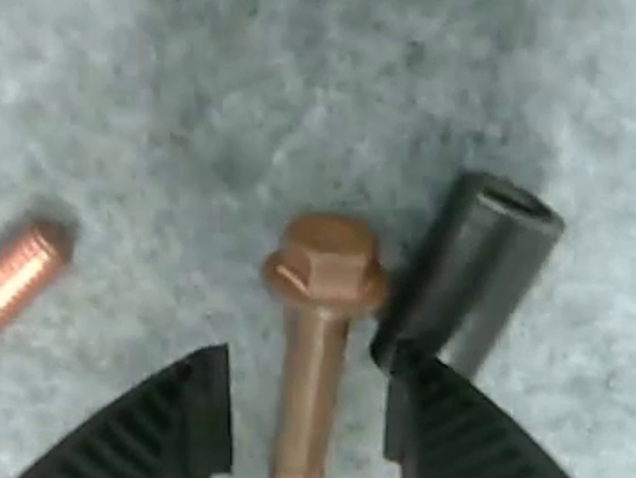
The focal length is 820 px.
- Depth reading at the copper bolt seen at 316,315 in inches? Leave out the unit.
= 5.1
- Tell me the distance from the viewpoint to the spot at 479,225. I need it in inches. Leave out the unit.
= 4.8
- Find the depth of the spot at 129,192. I need it in inches. Leave out the unit.
= 5.2
- What distance separates the spot at 591,69 from the camera in inches? Leave out the unit.
= 5.1
- If I'm looking through this camera, how far away is the spot at 250,232 in inches? Leave out the unit.
= 5.4
- camera distance: the spot at 587,315 less than the spot at 510,49?
= no
